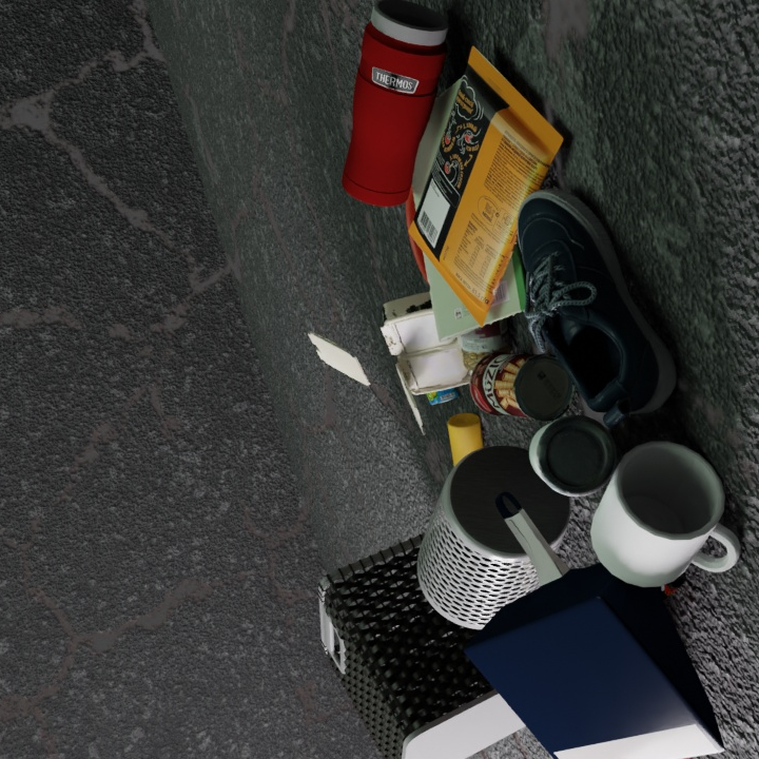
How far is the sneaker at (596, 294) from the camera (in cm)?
82.1
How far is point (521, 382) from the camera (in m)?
0.987
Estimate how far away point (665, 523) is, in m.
0.761
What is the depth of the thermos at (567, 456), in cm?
88.1
